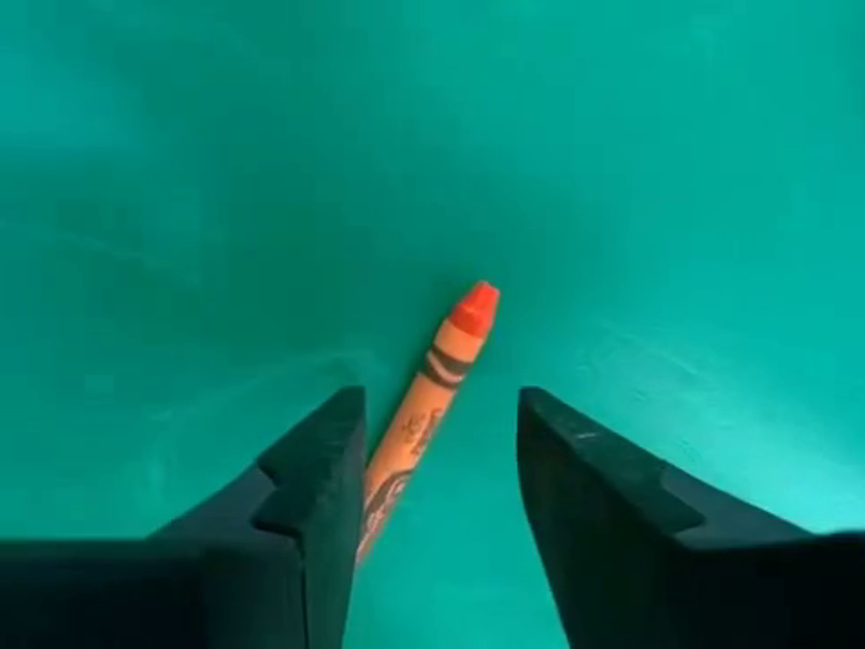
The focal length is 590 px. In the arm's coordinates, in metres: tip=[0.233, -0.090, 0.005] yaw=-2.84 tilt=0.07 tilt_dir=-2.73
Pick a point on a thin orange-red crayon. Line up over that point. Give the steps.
Thin orange-red crayon: pixel (464, 330)
Spot straight below the gripper: (447, 396)
Offset right in the image ≈ 0.002 m
Offset up in the image ≈ 0.014 m
Image right, in the arm's axes = (cos(yaw), sin(yaw)) = (cos(-2.84), sin(-2.84)) = (-0.955, -0.297)
Image up, in the arm's axes = (-sin(yaw), cos(yaw)) = (0.297, -0.955)
Move = offset right × image right + offset up × image up = 0.002 × (-0.955, -0.297) + 0.014 × (0.297, -0.955) = (0.002, -0.014) m
Goal = tip + move = (0.233, -0.090) + (0.002, -0.014) = (0.235, -0.104) m
Distance to move = √(0.002² + (-0.014)²) = 0.014 m
Lined up to begin with (within 0.02 m)? 0.014 < 0.02, so yes
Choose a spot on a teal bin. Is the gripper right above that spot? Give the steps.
Teal bin: pixel (179, 197)
Spot straight below the gripper: (447, 396)
Offset right in the image ≈ -0.049 m
Offset up in the image ≈ 0.039 m
Image right, in the arm's axes = (cos(yaw), sin(yaw)) = (cos(-2.84), sin(-2.84)) = (-0.955, -0.297)
Image up, in the arm's axes = (-sin(yaw), cos(yaw)) = (0.297, -0.955)
Move = offset right × image right + offset up × image up = -0.049 × (-0.955, -0.297) + 0.039 × (0.297, -0.955) = (0.058, -0.023) m
Goal = tip + move = (0.233, -0.090) + (0.058, -0.023) = (0.291, -0.113) m
Distance to move = √(0.058² + (-0.023)²) = 0.062 m
Lined up (within 0.02 m)? 0.062 ≥ 0.02, so no
